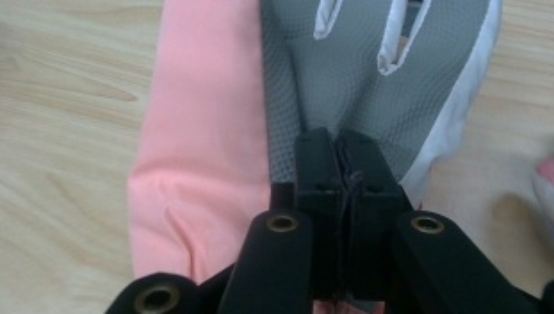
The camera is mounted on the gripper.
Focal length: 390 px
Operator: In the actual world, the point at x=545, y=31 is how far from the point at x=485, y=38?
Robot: 12.9 centimeters.
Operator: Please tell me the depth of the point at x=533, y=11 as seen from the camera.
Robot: 20.3 centimeters.
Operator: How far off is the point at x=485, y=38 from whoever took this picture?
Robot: 10.6 centimeters.
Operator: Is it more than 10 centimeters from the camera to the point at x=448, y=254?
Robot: No.
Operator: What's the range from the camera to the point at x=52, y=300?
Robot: 19.0 centimeters.
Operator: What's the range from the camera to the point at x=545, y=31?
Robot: 19.8 centimeters.
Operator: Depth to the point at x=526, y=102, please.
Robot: 18.5 centimeters.
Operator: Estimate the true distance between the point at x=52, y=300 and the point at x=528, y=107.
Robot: 24.8 centimeters.
